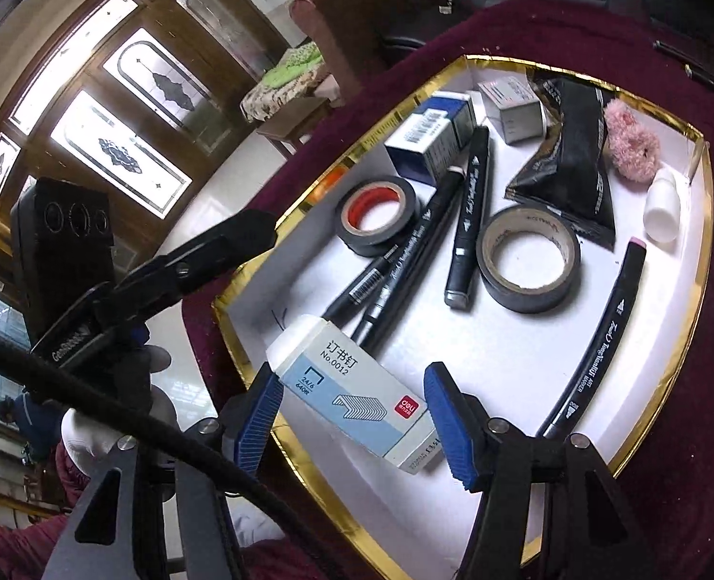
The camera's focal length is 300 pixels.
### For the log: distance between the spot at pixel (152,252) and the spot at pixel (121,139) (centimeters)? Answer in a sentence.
Measured in 3D, the distance from the spot at pixel (152,252) to the spot at pixel (121,139) is 124.3 cm.

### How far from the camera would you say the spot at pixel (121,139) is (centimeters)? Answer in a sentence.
From the viewpoint of this photo, the spot at pixel (121,139) is 180.1 cm away.

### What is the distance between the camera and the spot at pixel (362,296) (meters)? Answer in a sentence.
Seen from the camera, the spot at pixel (362,296) lies at a depth of 0.181 m.

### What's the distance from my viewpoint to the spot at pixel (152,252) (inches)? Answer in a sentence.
The spot at pixel (152,252) lies at roughly 99.7 in from the camera.

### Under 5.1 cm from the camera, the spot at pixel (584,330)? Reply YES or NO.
NO

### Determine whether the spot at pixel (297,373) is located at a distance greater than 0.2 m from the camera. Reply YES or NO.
NO

